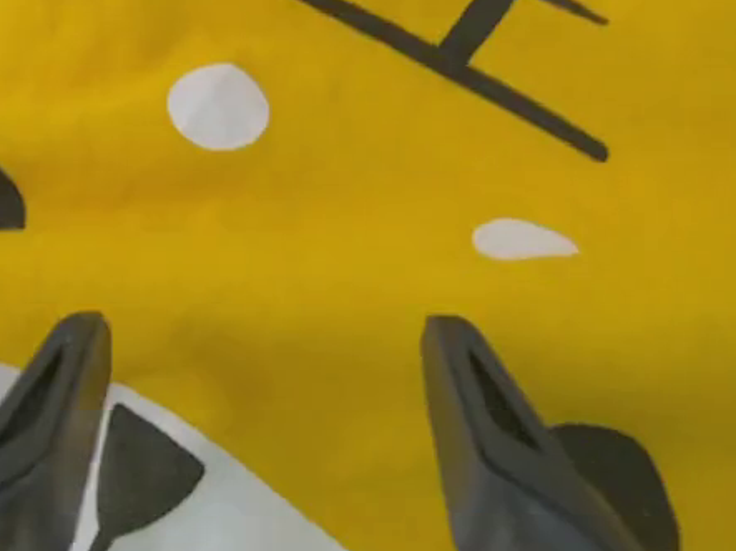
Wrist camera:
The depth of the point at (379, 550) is 12.4 cm.
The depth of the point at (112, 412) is 12.3 cm.
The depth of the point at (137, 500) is 12.3 cm.
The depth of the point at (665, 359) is 13.8 cm.
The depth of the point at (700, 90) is 15.6 cm.
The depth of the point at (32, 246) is 12.4 cm.
